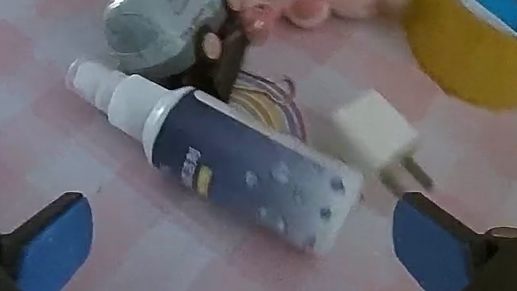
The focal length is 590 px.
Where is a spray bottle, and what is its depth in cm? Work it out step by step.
Pixel: (249, 169)
Opposite edges: (186, 186), (227, 107)
Size in pixels = sqrt((227 - 186)^2 + (186 - 107)^2) = 89 px
True size: about 3.1 cm
Distance from the camera = focal length * true size / size in pixels = 590 * 3.1 / 89 = 20.6 cm
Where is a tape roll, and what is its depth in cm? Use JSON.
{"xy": [495, 69], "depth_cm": 24.8}
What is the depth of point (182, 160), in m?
0.202
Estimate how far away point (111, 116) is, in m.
0.219
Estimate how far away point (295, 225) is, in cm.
18.8
